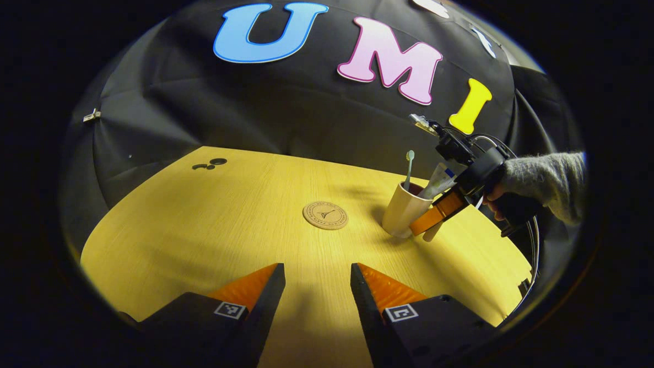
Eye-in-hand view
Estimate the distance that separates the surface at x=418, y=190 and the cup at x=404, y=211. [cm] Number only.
7.3
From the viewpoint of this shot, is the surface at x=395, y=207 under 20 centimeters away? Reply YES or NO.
NO
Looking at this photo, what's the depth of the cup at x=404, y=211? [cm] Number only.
29.9
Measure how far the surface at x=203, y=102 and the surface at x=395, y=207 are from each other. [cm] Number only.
63.9
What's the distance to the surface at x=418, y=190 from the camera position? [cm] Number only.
33.4
